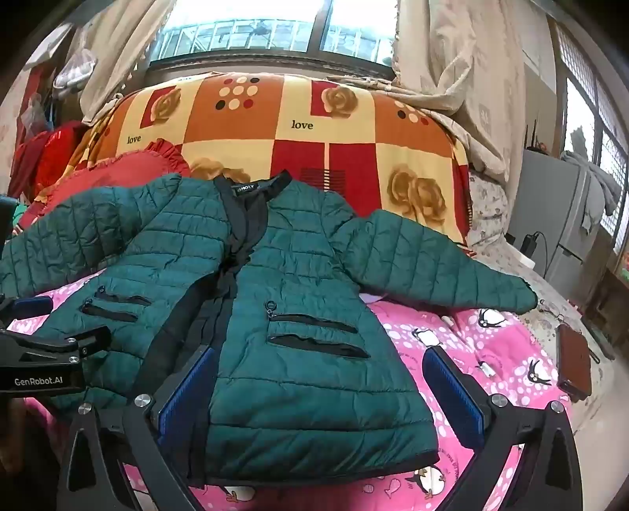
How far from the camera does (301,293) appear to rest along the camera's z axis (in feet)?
1.166

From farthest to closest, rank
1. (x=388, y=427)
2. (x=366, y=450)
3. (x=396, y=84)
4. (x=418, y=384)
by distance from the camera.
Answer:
(x=396, y=84) > (x=418, y=384) > (x=388, y=427) > (x=366, y=450)

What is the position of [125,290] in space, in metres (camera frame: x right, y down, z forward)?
(-0.270, 0.017, 0.265)

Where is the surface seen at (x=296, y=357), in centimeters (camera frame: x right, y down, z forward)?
(-2.0, 7.8, 22.9)

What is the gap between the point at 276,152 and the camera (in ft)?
1.769

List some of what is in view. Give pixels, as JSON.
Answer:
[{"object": "brown wallet-like case", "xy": [574, 362]}, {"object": "grey appliance", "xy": [550, 212]}]

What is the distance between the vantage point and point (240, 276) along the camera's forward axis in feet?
1.170

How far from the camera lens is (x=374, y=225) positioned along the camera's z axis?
17.99 inches

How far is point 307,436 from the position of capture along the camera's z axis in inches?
6.10

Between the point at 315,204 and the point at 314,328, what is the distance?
0.303m

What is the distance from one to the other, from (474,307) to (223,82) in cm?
85.7

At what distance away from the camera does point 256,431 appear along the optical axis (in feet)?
0.496

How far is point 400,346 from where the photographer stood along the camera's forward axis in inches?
12.72

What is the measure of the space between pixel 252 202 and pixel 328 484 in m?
0.472

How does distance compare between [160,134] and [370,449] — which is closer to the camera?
[370,449]

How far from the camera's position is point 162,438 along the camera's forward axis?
5.0 centimetres

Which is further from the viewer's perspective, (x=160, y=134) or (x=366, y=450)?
(x=160, y=134)

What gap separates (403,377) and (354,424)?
9.0cm
